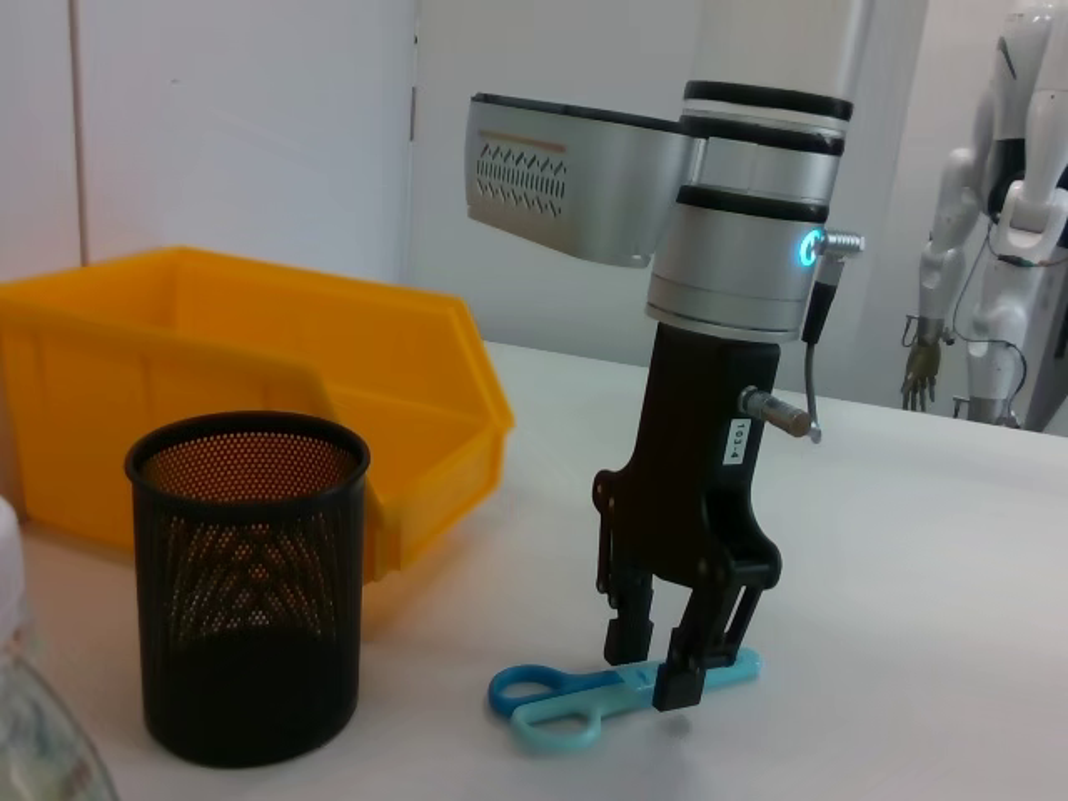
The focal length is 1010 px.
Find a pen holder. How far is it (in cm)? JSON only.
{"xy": [212, 558], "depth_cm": 33.1}
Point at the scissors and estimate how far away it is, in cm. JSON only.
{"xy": [591, 696], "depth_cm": 39.9}
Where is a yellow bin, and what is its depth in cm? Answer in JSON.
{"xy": [127, 346], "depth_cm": 43.6}
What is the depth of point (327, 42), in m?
0.706
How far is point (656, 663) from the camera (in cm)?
42.2
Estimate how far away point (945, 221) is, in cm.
207.2
